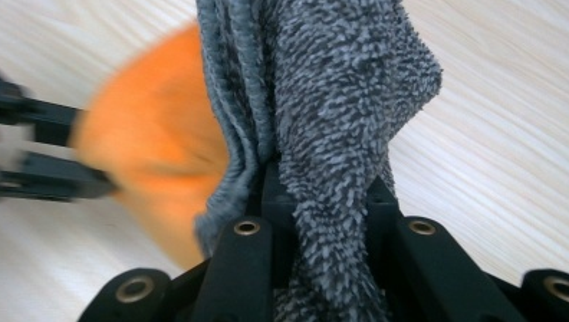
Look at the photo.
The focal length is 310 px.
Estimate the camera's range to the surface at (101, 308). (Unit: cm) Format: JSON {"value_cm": 5.4}
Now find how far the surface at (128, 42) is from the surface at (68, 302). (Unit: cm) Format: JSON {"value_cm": 17.7}
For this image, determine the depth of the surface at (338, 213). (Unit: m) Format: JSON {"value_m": 0.074}
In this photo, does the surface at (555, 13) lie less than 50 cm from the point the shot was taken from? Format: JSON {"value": true}
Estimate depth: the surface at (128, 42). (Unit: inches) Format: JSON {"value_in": 9.1}
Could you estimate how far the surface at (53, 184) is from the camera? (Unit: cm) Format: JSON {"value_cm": 12.6}
